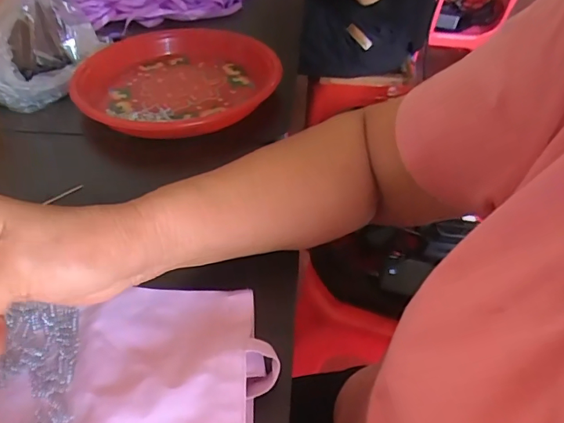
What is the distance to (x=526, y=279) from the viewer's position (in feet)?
0.740

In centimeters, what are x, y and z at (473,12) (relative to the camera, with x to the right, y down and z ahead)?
(68.6, -72.8, 182.8)

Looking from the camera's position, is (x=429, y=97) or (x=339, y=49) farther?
(x=339, y=49)

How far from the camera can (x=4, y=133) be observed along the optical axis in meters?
0.483

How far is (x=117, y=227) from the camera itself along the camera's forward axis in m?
0.238

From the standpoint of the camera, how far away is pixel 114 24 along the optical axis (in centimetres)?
68.6

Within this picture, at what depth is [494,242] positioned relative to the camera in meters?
0.244

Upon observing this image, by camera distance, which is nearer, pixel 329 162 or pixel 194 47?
pixel 329 162

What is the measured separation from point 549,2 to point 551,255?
131 mm

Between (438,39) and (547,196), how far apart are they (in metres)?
1.701

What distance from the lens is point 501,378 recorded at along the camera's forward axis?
218mm

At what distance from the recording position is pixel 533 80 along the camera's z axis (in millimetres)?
253

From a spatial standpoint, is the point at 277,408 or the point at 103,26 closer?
the point at 277,408

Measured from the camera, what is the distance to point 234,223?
29.2cm

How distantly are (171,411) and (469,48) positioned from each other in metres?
1.812

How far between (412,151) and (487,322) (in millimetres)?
121

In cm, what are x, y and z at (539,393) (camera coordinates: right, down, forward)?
(10.4, 7.5, 20.8)

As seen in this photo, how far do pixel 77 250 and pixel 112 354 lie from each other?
88mm

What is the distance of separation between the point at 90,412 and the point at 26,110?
1.324 ft

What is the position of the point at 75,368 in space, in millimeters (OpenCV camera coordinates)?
(-129, 98, 270)

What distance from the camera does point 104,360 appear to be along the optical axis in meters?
0.271

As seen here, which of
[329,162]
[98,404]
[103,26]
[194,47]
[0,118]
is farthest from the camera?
[103,26]

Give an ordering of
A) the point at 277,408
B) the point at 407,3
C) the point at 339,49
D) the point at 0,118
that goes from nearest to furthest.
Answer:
the point at 277,408 → the point at 0,118 → the point at 407,3 → the point at 339,49
